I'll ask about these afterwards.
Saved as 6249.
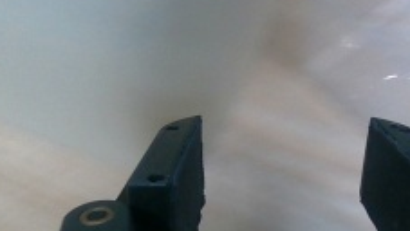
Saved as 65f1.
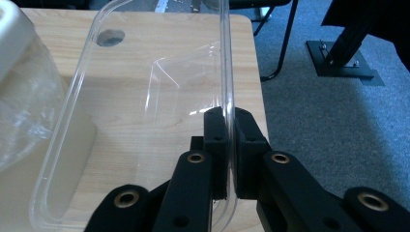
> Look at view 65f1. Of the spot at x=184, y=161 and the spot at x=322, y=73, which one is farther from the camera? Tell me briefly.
It would be the spot at x=322, y=73.
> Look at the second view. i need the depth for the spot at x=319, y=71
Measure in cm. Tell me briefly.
It's about 116.9 cm away.
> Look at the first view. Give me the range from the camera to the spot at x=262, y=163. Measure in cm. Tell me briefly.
Looks like 17.3 cm.
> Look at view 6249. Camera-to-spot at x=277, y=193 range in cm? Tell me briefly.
Maybe 16.5 cm.
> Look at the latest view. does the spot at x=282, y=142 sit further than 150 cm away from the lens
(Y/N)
N
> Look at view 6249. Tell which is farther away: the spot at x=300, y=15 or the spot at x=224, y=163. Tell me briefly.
The spot at x=300, y=15 is more distant.
